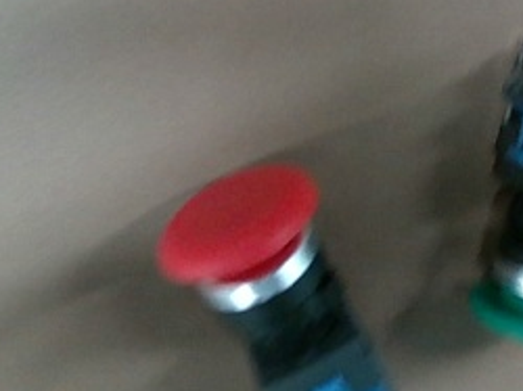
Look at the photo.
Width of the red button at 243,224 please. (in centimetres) 3.8 cm
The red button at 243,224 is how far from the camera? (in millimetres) 181 mm
